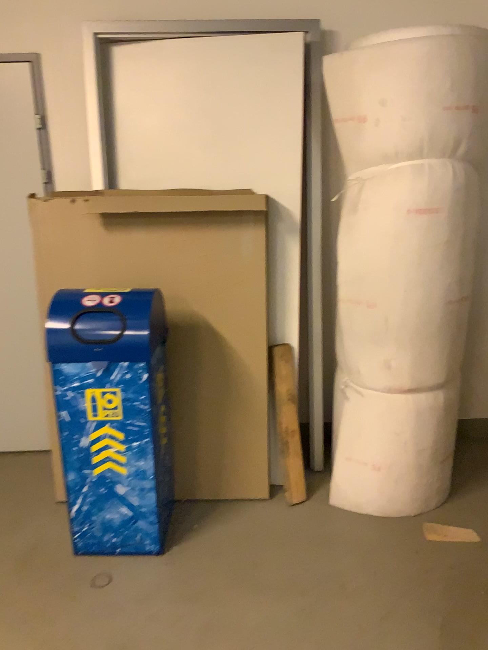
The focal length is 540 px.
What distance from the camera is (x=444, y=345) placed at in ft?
7.46

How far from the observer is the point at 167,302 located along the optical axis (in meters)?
2.42

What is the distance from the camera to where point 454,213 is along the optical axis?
2.09m

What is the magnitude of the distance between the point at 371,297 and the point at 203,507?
1.24m

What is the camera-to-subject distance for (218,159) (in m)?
2.45

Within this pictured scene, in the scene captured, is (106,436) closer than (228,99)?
Yes

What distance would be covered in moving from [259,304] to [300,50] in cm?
111

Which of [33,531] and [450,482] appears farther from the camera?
[450,482]

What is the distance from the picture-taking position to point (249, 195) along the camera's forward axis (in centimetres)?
229

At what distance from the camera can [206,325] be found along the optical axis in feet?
7.95

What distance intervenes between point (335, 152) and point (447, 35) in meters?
0.83

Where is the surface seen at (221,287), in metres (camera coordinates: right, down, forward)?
(-0.10, -0.14, 2.38)

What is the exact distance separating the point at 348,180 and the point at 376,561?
1.53 meters

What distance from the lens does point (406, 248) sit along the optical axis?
211 centimetres

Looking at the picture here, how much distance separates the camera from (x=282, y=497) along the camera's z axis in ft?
8.47

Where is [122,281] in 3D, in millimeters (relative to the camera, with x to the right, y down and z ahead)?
(-533, -159, 2391)

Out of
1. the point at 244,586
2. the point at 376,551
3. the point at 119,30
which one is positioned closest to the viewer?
the point at 244,586

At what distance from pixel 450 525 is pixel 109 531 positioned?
1439 mm

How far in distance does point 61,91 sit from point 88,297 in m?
1.13

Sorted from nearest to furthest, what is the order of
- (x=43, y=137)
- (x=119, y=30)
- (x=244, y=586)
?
(x=244, y=586)
(x=119, y=30)
(x=43, y=137)

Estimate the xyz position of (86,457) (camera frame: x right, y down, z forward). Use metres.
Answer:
(-0.60, 0.53, 2.08)

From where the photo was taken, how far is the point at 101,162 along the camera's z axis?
2.48 m

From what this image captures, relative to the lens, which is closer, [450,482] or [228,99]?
[228,99]
